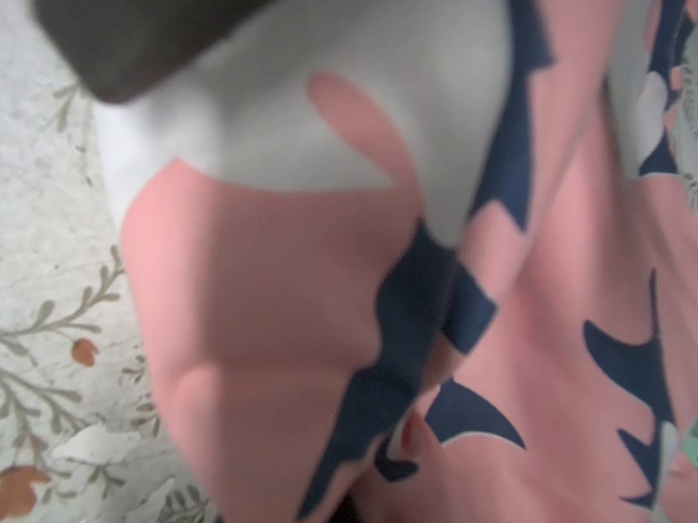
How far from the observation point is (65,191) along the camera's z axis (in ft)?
0.240

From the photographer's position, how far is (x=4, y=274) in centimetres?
6.9

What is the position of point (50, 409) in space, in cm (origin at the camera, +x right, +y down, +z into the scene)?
(-7.7, 3.6, 7.9)

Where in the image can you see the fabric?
(267, 283)

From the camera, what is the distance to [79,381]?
0.081m

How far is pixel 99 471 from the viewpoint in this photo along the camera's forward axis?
87 millimetres

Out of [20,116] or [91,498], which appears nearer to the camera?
[20,116]

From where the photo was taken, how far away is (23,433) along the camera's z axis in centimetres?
7.6

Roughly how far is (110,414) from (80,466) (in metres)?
0.015

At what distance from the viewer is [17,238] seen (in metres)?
0.069

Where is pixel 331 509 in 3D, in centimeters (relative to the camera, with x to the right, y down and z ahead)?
(-0.4, 4.8, 7.5)

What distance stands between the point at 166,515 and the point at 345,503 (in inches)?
2.38

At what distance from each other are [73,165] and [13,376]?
5.1cm

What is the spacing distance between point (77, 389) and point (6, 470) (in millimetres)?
23

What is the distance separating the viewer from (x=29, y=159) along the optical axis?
6.8 cm

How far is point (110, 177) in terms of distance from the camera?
0.075 meters
